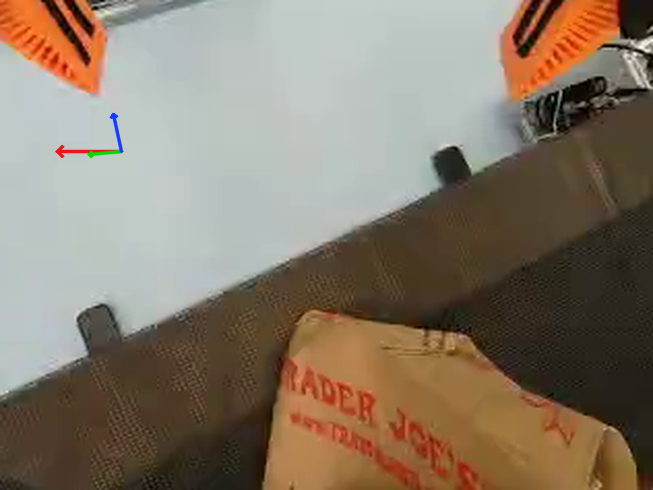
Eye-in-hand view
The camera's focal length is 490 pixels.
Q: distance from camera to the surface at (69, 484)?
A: 47.2 centimeters
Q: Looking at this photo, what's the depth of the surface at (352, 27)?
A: 115.4 centimeters
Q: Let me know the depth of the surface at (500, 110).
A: 125.1 centimeters
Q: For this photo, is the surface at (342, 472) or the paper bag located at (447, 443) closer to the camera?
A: The paper bag located at (447, 443)
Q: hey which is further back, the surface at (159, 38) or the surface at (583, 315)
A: The surface at (159, 38)
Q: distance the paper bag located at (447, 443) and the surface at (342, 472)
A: 13.4 centimeters
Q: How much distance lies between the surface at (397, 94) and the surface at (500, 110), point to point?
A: 27.9 centimeters
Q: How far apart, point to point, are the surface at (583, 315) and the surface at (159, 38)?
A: 99.0 centimeters
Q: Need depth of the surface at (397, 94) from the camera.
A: 119.0 centimeters
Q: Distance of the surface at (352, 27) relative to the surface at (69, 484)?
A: 106.0 centimeters
